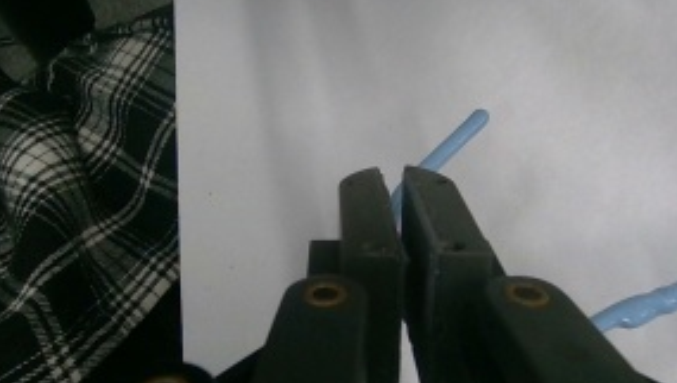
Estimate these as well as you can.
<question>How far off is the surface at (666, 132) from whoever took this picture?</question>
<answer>Roughly 6.1 inches</answer>
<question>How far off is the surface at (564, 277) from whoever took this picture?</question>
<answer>Roughly 5.7 inches</answer>
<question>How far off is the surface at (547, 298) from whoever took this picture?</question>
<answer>Roughly 2.8 inches</answer>
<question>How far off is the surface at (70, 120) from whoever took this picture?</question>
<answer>Roughly 10.2 inches</answer>
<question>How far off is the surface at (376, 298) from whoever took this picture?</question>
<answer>Roughly 3.1 inches</answer>
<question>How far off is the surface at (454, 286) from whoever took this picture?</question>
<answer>Roughly 3.0 inches</answer>
